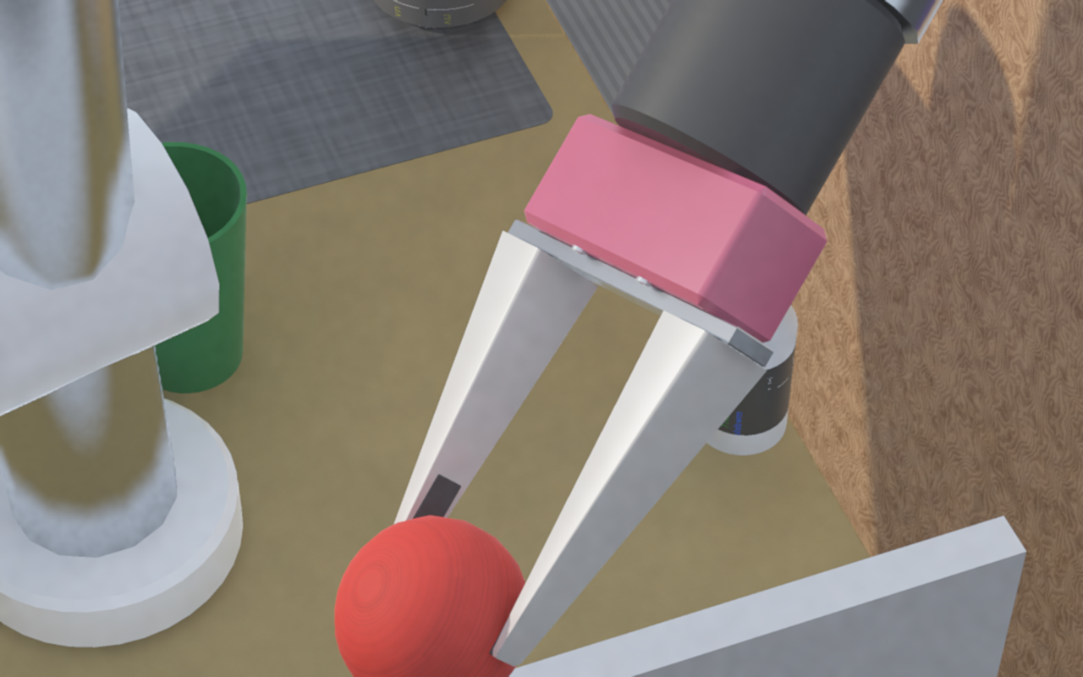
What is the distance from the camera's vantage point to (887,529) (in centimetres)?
190.5

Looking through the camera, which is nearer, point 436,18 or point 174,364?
point 174,364

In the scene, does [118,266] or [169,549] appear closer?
[118,266]

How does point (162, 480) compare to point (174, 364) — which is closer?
point (162, 480)

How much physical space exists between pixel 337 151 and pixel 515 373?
22.82 inches

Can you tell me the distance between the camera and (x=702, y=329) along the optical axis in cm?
75.0

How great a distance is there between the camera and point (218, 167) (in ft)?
3.984

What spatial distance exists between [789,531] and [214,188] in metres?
0.325

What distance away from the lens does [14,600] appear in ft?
3.717

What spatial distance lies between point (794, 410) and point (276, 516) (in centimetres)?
89.5

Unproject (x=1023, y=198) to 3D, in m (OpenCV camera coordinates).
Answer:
(0.294, -0.085, 1.531)

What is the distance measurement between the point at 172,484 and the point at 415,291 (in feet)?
0.664

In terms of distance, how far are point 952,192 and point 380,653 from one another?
94.4 centimetres

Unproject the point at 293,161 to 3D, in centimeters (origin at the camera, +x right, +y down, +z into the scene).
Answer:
(-13.5, -9.7, 136.8)

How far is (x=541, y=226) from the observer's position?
0.808 metres

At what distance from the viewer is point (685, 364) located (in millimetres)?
742

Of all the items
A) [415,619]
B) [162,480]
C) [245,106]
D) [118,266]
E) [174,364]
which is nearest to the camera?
[415,619]

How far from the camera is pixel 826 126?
76.8cm

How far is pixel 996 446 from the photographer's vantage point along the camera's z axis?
167.0 centimetres

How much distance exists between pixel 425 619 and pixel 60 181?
0.951 feet

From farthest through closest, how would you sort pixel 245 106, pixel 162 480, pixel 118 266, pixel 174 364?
pixel 245 106 → pixel 174 364 → pixel 162 480 → pixel 118 266

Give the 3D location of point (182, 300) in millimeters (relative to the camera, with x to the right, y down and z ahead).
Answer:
(-149, -16, 1042)

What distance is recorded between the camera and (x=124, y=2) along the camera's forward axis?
145.8cm
